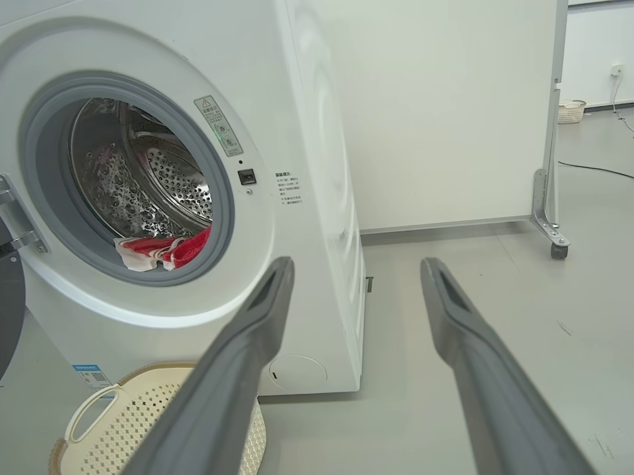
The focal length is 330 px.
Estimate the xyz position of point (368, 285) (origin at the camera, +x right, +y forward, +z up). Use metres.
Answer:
(0.152, 0.952, -0.143)

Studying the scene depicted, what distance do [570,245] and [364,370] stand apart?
0.77 metres

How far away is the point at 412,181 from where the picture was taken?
100.2 cm

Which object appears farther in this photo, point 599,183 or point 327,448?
point 599,183

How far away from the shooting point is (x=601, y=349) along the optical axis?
0.57 m

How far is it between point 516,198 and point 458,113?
1.061 feet

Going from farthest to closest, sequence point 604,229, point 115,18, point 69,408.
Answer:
point 604,229 → point 69,408 → point 115,18

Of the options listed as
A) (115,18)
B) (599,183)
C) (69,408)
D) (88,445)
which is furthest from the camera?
(599,183)

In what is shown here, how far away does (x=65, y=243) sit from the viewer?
542 millimetres

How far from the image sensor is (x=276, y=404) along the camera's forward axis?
2.087 feet

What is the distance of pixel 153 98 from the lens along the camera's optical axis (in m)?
0.43

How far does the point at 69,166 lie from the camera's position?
569mm

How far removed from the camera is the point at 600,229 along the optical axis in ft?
3.15

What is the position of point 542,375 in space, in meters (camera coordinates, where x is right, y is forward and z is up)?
(0.426, 0.553, -0.261)

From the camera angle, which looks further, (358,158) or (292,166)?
(358,158)

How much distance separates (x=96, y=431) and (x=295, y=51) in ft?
2.15

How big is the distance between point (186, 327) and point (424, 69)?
2.809 feet

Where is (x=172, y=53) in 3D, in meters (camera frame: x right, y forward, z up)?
(-0.171, 0.409, 0.218)

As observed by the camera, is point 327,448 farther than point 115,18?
Yes

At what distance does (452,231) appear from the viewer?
1167 millimetres

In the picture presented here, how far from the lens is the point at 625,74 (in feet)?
7.27

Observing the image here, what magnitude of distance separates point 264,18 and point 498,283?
803 mm

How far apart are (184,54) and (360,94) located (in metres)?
0.63
